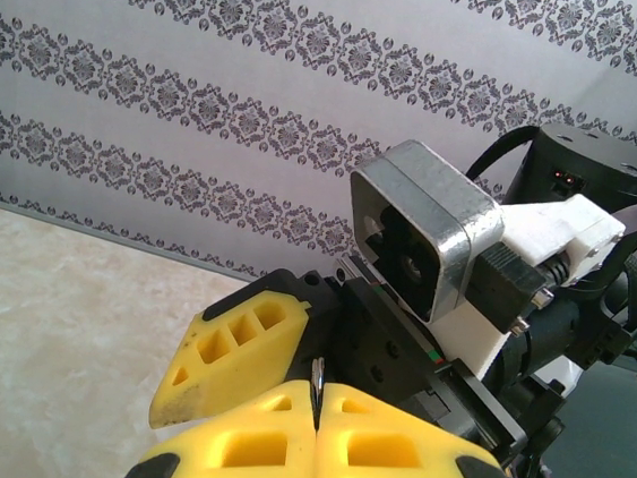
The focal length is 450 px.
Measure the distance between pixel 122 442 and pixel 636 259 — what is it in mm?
413

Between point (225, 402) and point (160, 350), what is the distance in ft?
1.20

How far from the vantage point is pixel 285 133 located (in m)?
0.65

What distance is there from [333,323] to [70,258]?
516 mm

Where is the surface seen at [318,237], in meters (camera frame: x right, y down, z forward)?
(0.000, -0.003, 0.728)

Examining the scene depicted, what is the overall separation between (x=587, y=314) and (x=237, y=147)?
53.4cm

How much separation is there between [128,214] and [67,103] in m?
0.18

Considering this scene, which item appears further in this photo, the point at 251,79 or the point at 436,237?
the point at 251,79

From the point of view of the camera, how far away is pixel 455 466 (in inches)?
2.41

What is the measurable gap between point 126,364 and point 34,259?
0.676 feet

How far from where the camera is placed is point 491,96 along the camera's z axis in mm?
624

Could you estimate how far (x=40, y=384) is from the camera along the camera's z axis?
410 millimetres

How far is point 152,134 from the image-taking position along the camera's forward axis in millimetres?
655

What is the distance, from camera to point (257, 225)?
0.72 metres

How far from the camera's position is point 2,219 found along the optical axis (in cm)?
59.8

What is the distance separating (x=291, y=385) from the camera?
0.09 m

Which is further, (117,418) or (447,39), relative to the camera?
(447,39)

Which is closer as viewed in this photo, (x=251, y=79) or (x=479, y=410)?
(x=479, y=410)

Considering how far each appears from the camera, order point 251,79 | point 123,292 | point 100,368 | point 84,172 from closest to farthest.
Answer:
point 100,368 → point 123,292 → point 251,79 → point 84,172

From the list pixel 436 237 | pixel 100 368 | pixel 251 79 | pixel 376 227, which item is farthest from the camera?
pixel 251 79

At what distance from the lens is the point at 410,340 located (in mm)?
161

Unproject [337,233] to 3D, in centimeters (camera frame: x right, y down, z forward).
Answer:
(3.1, -0.8, 72.4)

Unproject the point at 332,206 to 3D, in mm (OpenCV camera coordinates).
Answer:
(21, -50, 703)
